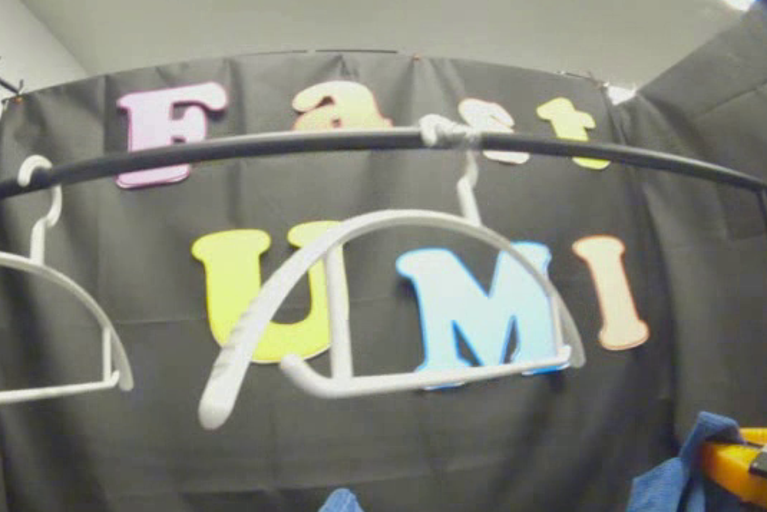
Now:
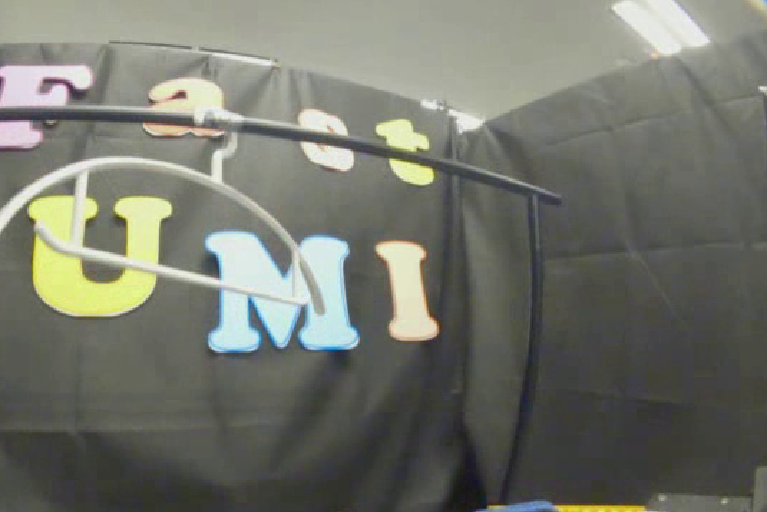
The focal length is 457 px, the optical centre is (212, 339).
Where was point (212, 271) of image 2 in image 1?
[409, 298]
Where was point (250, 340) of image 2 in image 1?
[459, 372]
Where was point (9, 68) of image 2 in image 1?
[131, 97]
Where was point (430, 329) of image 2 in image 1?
[640, 333]
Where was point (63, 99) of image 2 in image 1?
[201, 124]
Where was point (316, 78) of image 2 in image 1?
[459, 64]
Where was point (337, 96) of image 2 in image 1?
[487, 81]
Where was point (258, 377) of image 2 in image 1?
[470, 411]
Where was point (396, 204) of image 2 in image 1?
[582, 194]
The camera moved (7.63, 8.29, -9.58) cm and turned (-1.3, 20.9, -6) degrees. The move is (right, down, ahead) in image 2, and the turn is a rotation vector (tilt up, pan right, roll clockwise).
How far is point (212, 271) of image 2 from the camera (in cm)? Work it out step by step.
Same point in image 1: (409, 298)
Lens distortion: too large to triangulate
Depth by eye ≈ 100.9 cm
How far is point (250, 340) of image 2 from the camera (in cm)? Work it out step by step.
Same point in image 1: (459, 372)
Lens distortion: too large to triangulate
Depth by eye ≈ 98.6 cm
